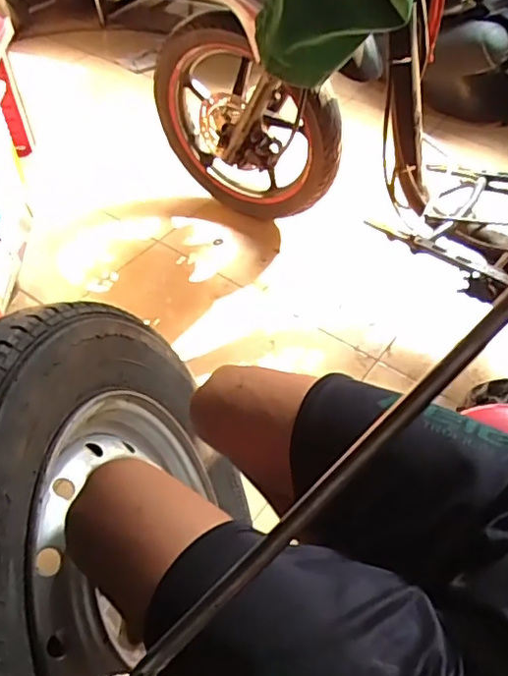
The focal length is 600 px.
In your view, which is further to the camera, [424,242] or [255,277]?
[255,277]

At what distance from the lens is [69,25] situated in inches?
80.41

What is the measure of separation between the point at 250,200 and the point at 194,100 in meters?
0.261

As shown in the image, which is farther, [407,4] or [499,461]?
[407,4]

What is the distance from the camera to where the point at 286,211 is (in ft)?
4.491

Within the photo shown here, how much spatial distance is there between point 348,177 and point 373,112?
57.8 centimetres

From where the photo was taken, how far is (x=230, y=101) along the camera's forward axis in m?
1.191

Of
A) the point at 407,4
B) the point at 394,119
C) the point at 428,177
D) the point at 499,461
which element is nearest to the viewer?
the point at 499,461

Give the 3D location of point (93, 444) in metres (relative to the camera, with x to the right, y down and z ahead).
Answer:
(-0.169, 0.112, 0.647)

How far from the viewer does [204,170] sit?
4.677ft

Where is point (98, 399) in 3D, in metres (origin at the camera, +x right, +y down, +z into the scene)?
(-0.160, 0.063, 0.627)

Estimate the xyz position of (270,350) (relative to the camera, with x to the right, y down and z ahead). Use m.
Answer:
(0.033, 0.023, 1.176)

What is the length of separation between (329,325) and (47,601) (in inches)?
34.96

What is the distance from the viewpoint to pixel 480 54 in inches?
61.47

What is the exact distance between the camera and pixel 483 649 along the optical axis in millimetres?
379

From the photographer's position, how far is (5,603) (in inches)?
16.91

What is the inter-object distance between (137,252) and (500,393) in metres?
0.830

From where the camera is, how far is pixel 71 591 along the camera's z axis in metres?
0.536

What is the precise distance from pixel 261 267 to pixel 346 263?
7.56 inches

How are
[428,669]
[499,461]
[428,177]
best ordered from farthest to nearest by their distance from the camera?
1. [428,177]
2. [499,461]
3. [428,669]

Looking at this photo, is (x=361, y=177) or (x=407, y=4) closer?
(x=407, y=4)

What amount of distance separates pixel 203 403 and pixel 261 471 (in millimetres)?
86

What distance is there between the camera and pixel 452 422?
1.599 feet
